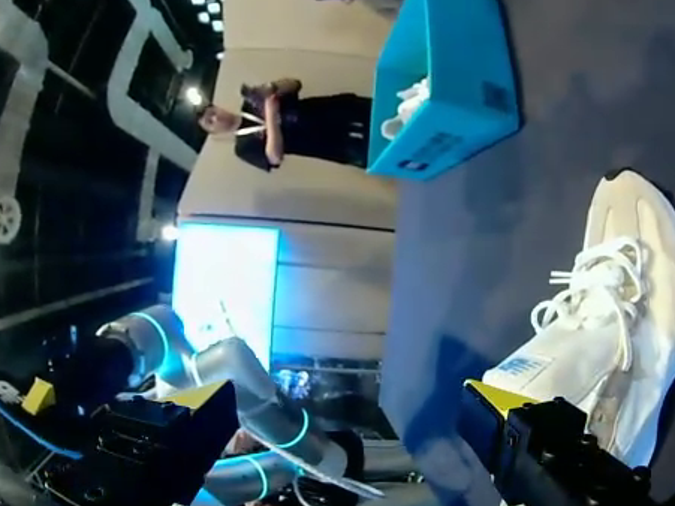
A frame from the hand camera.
What depth would a depth sensor at the camera report for pixel (585, 321) in inches? No need to be exact. Answer: The depth is 6 in.
Pick the nearer of pixel (359, 65) and pixel (315, 153). Answer: Pixel (315, 153).
Which one is more in the foreground, pixel (437, 336) or pixel (229, 51)? Answer: Pixel (437, 336) is in front.
what is distance of pixel (416, 136) to the camera
Answer in inches. No need to be exact. Answer: Approximately 18 in.
Please tell me the depth of pixel (596, 358) as seen from the camera. Answer in inches. No need to be exact. Answer: About 5 in from the camera.
